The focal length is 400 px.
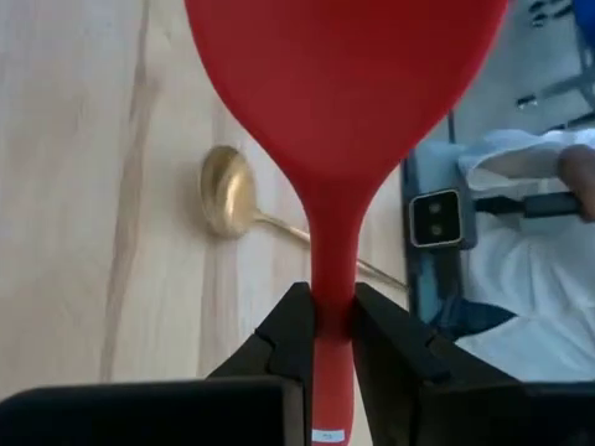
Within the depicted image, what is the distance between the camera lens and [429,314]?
33.2cm

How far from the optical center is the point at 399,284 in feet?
1.036

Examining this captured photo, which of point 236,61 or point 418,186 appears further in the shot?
point 418,186

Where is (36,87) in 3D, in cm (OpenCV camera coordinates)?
(-11.4, -5.9, 17.3)

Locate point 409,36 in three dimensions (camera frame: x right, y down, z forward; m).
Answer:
(0.021, -0.035, 0.076)

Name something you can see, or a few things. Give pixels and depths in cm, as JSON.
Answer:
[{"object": "red spatula", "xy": [334, 325], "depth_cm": 9.3}]

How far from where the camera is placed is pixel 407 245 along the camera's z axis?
33.0 cm

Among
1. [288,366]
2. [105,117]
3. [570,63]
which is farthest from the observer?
[570,63]

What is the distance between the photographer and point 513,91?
227.4cm

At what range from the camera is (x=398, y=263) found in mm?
321

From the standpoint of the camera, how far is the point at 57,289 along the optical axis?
0.164 m

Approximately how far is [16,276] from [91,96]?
0.088m

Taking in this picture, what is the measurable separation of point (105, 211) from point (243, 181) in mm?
70

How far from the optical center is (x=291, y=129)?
8.2cm

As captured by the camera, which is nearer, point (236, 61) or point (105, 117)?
point (236, 61)

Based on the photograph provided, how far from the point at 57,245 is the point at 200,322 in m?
0.075

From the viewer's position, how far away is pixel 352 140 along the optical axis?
8.2 cm

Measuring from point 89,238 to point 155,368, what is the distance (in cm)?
6.6
